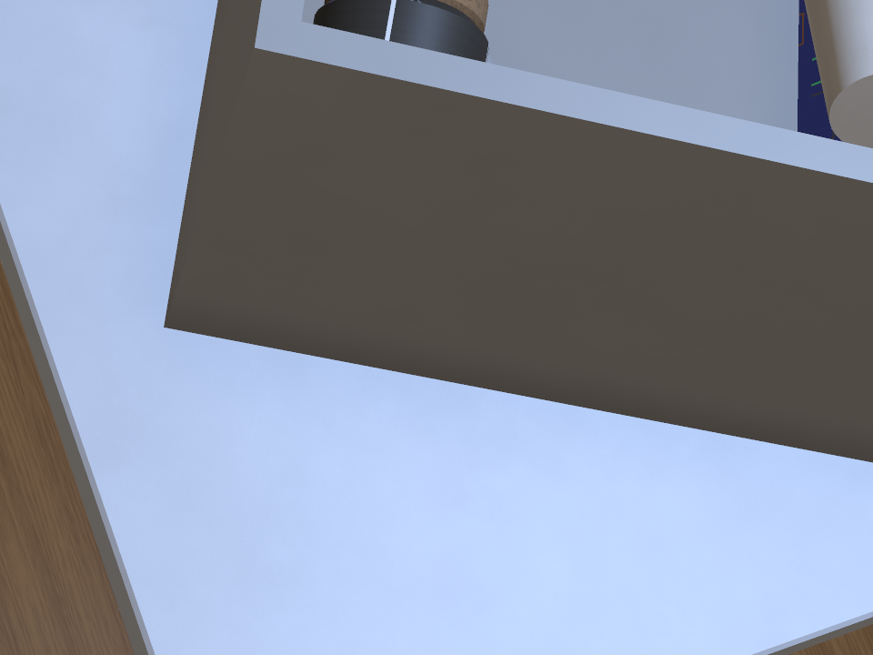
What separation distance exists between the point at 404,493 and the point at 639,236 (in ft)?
0.554

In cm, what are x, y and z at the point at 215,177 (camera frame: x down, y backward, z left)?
(-5.4, -72.7, 7.9)

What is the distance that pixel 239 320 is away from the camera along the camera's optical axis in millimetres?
831

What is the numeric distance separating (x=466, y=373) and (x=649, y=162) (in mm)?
192

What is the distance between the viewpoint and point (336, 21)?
2.590ft

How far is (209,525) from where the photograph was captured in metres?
0.813

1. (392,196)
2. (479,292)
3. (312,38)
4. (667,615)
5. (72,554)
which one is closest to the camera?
(312,38)

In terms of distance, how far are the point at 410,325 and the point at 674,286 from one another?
114mm

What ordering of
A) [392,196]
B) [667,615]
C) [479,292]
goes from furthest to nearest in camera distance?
[667,615], [479,292], [392,196]

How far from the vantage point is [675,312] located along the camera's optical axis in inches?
31.09

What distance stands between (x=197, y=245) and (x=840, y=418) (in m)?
0.287

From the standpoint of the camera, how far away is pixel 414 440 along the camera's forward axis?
2.791 feet

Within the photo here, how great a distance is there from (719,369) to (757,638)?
0.117m

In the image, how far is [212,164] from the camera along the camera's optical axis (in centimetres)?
74.1

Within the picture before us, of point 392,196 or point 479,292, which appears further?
point 479,292

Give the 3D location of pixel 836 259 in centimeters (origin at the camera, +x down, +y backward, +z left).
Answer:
(-2.5, -74.0, -14.6)

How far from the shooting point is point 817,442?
2.916 feet

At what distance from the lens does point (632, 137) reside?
678mm

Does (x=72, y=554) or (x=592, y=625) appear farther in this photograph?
(x=72, y=554)

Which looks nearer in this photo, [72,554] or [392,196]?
[392,196]

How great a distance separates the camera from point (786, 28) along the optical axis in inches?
38.93

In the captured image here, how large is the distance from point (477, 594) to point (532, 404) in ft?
0.297

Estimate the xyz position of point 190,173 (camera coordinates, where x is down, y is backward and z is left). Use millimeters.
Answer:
(-66, -867, 105)
